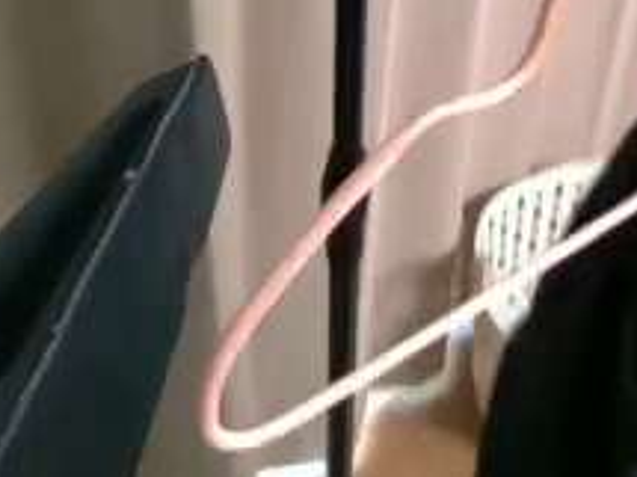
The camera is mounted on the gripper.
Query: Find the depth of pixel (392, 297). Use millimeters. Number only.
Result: 1207
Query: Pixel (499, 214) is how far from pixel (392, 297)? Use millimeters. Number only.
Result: 167
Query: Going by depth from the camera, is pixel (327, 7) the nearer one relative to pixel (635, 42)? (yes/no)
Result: yes
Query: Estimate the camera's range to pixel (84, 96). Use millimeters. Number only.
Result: 734
